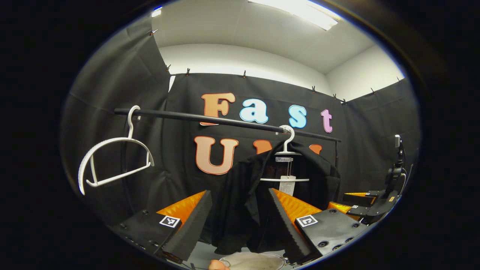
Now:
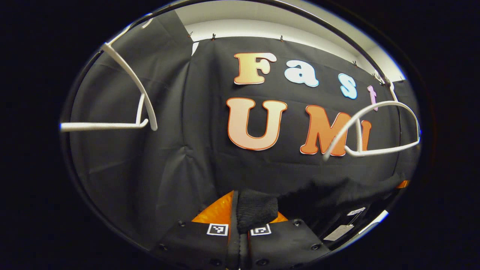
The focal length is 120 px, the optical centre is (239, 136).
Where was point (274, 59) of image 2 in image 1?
[233, 99]
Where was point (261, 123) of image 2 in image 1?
[220, 155]
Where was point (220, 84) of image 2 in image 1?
[190, 123]
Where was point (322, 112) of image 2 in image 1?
[267, 144]
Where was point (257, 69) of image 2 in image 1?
[218, 111]
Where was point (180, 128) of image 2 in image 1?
[161, 157]
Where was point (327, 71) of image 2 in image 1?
[279, 105]
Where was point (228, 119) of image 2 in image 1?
[195, 152]
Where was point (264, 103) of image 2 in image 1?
[221, 141]
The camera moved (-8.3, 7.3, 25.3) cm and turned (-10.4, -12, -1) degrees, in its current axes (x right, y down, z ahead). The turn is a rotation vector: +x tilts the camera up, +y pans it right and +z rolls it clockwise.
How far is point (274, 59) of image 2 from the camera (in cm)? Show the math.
Same point in image 1: (233, 99)
Lens distortion: too large to triangulate
Depth by eye ~ 64.2 cm
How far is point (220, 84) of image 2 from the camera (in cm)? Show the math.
Same point in image 1: (190, 123)
Lens distortion: too large to triangulate
Depth by eye ~ 67.3 cm
